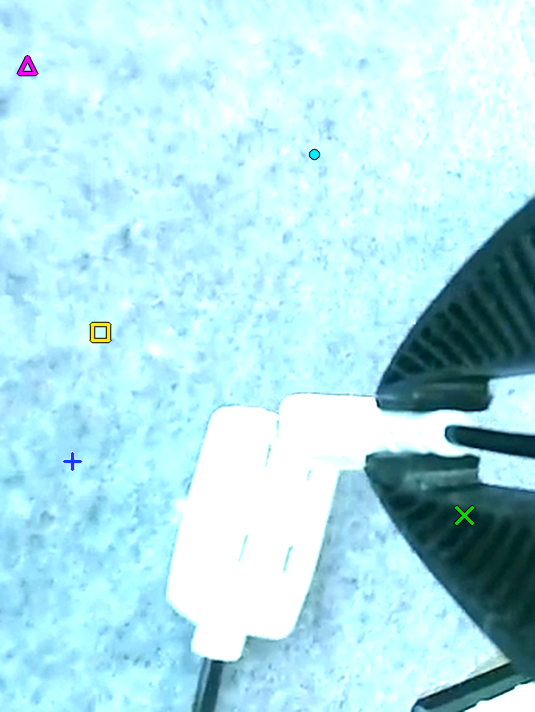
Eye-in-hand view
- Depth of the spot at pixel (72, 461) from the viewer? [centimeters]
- Roughly 15.5 centimetres.
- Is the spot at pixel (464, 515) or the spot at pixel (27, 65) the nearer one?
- The spot at pixel (464, 515).
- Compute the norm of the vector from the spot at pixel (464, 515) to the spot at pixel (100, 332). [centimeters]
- Roughly 9.3 centimetres.
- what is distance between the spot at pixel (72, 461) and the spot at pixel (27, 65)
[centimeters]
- Roughly 8.7 centimetres.
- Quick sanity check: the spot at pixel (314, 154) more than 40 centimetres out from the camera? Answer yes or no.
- No.
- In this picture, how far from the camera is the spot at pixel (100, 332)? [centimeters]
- Roughly 16.0 centimetres.
